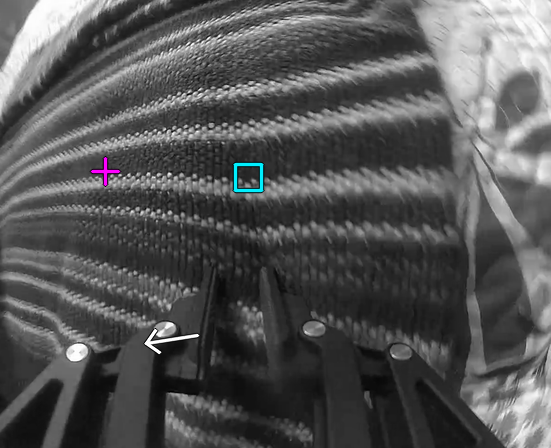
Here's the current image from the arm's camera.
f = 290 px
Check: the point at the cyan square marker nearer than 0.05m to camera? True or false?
false
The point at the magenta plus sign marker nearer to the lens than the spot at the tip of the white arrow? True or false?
false
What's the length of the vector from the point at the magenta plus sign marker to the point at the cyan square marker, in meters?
0.097m
